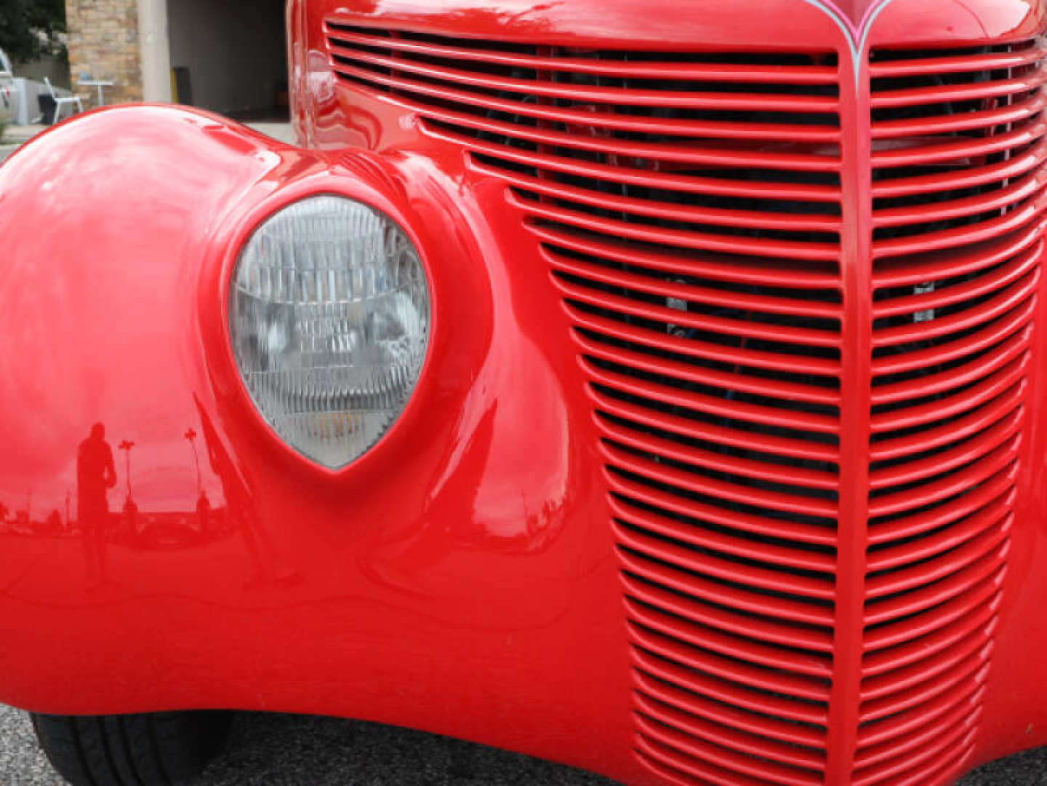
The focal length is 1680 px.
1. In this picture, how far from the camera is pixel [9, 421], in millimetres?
Approximately 1534mm
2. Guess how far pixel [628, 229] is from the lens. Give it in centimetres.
Approximately 149.5cm
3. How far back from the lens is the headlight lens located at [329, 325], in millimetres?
Approximately 1500mm
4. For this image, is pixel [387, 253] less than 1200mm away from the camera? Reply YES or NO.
NO
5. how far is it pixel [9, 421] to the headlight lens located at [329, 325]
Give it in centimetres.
Approximately 31.0cm
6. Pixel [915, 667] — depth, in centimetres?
Approximately 149.9cm
